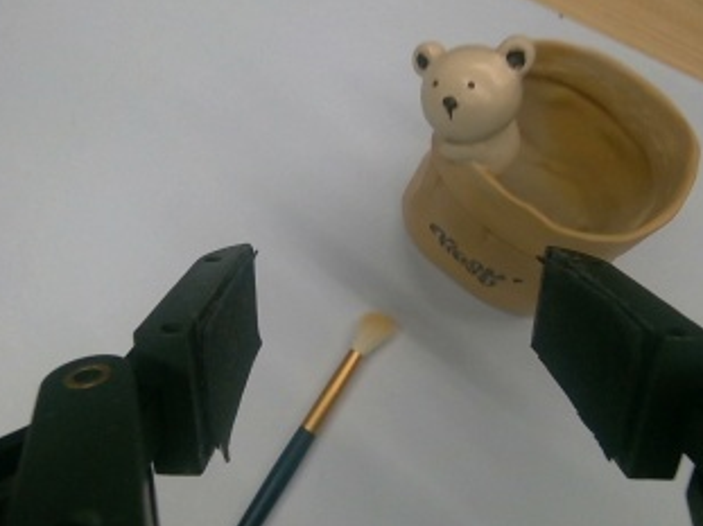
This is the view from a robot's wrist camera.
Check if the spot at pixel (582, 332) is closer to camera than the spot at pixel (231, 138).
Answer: Yes.
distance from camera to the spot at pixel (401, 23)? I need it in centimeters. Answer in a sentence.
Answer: From the lens, the spot at pixel (401, 23) is about 27.2 cm away.
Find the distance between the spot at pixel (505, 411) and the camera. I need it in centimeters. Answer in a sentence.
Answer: The range from the camera to the spot at pixel (505, 411) is 19.4 cm.
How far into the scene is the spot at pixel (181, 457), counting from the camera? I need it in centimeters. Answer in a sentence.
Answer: Along the camera's viewing axis, the spot at pixel (181, 457) is 7.3 cm out.
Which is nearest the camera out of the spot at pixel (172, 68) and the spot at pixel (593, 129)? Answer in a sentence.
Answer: Comparing the spot at pixel (172, 68) with the spot at pixel (593, 129), the nearer to the camera is the spot at pixel (593, 129).
